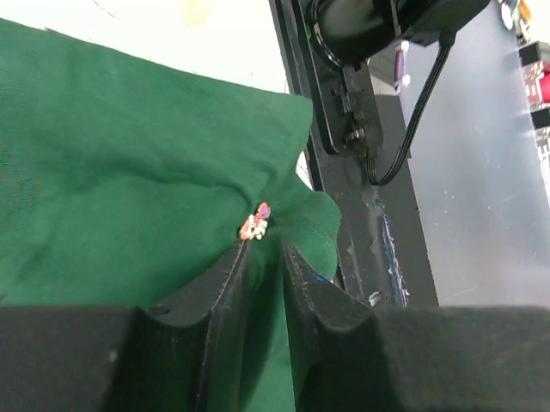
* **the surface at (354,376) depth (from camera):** 0.040 metres
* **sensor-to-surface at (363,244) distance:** 0.287 metres
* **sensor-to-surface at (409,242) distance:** 0.321 metres
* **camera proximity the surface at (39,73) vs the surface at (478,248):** the surface at (39,73)
